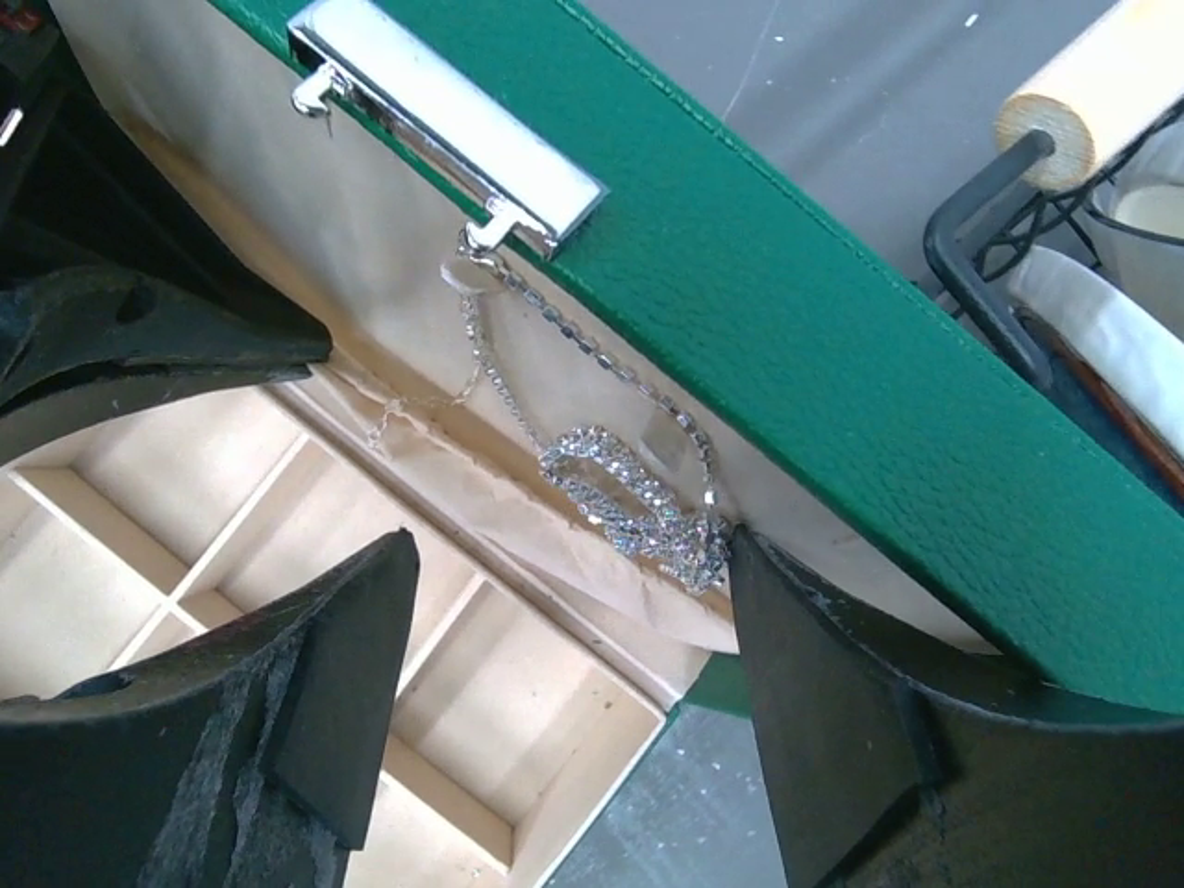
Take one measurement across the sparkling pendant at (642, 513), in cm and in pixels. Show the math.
Physical span ≈ 4.6 cm
Endpoints: (554, 444), (721, 575)
Span in pixels = √((721 - 554)² + (575 - 444)²) = 212 px
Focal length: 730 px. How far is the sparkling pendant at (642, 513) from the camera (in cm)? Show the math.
Distance = focal length · physical span / span in pixels = 730 · 4.6 / 212 = 15.8 cm
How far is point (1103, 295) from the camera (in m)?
0.178
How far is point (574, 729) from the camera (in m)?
0.288
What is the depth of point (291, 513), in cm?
28.6
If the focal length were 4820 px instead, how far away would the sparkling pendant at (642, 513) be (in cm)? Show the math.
Distance = focal length · physical span / span in pixels = 4820 · 4.6 / 212 = 104.6 cm
